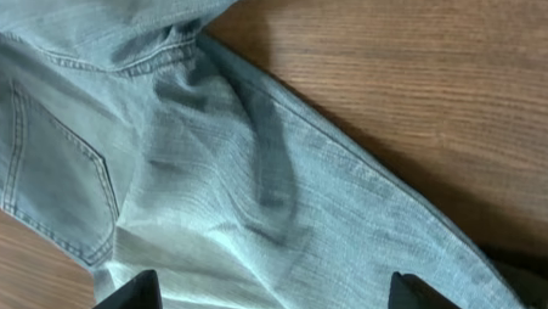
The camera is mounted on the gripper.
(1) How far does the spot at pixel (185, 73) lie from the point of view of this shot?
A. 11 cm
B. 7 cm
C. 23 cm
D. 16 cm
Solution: C
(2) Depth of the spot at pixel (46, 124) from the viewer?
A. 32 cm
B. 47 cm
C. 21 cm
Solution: A
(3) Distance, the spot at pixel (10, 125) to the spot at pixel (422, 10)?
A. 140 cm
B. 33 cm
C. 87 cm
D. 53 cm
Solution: B
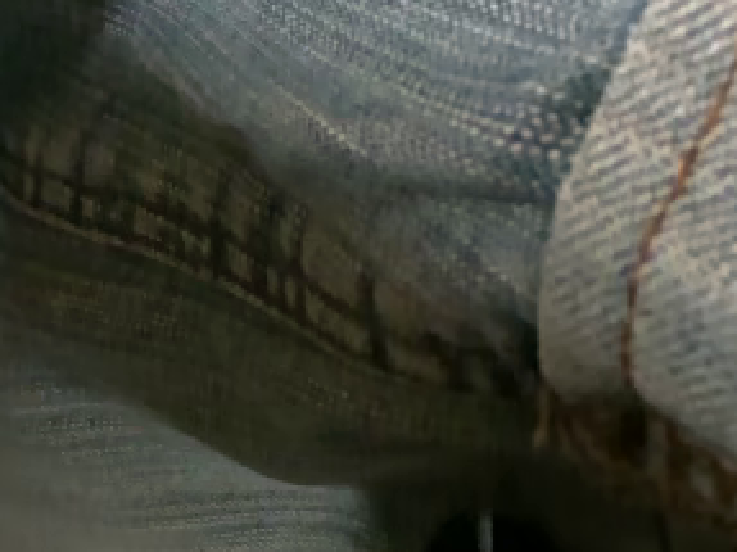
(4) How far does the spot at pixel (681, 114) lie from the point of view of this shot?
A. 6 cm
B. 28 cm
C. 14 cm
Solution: A
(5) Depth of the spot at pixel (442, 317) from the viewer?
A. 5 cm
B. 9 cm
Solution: B
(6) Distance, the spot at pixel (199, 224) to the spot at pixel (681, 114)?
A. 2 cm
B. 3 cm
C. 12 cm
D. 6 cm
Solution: D
